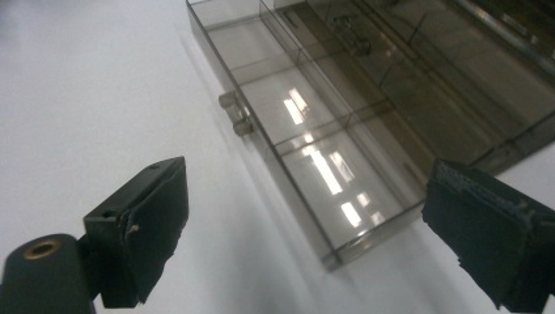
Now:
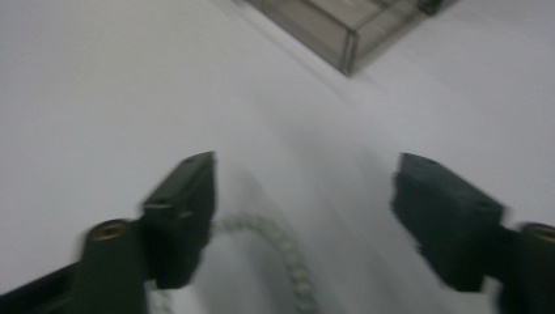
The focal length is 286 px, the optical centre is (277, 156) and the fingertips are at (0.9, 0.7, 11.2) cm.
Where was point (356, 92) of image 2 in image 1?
[331, 295]
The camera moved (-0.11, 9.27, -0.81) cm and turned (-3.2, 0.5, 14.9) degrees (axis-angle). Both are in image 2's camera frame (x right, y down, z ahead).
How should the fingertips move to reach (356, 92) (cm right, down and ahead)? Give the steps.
Match in image 1: (331, 295)
Lens distortion: small
Corrected for the turn = (331, 295) rotated by (3.2, -0.5, -14.9) degrees = (358, 258)
Disparity in y = 258 - 92 = 166 px
Pixels from centre = 258 - 156 = 102 px
Depth = (focal length × move down - pixels from centre × move ahead) / disparity = (286 × 9.27 - 102 × (-0.81)) / 166 = (2651.22 - (-82.62)) / 166 = 2733.84 / 166 = 16.5 cm
Right of the camera = (x - centre x) × depth / focal length = (356 - 277) × 16.5 / 286 = 4.6 cm
Down from the camera = (y - centre y) × depth / focal length = (92 - 156) × 16.5 / 286 = -3.7 cm
From the fingertips = (right, down, depth) - fingertips = (4.6, -3.7, 16.5) - (0.9, 0.7, 11.2) = (3.7, -4.4, 5.3) cm
Between the fingers? no
